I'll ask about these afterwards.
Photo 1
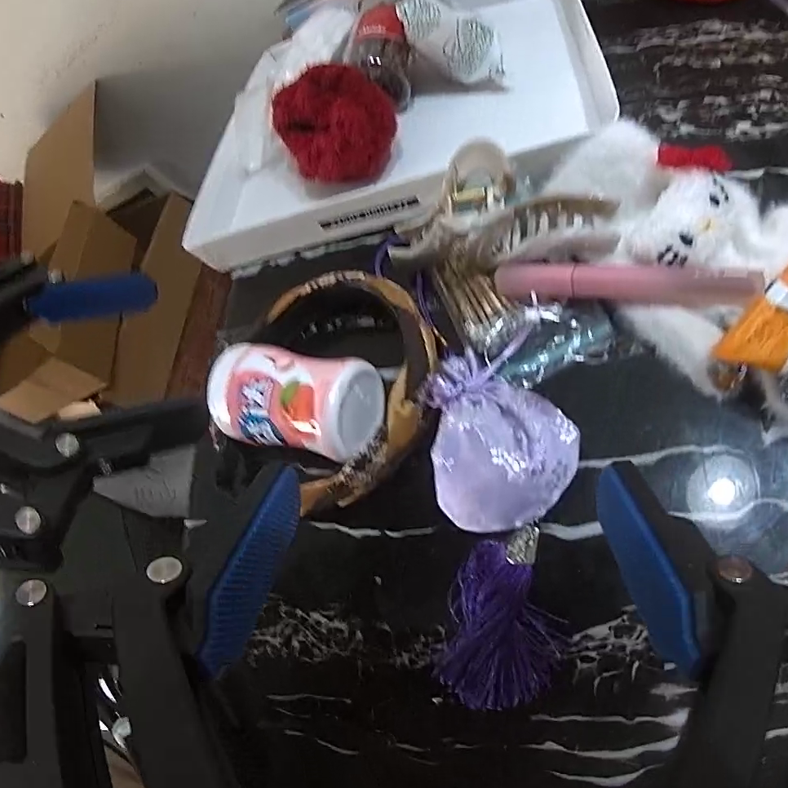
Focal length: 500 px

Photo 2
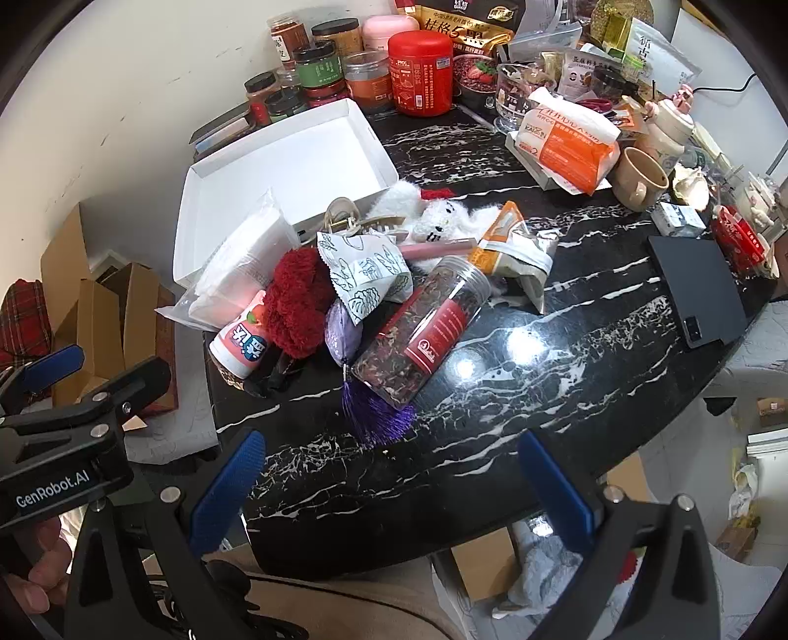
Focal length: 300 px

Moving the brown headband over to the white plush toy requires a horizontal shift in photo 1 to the right.
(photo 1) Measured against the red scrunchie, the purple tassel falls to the right in the image.
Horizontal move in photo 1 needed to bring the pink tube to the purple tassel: left.
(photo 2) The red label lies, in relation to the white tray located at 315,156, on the right side of it in the image.
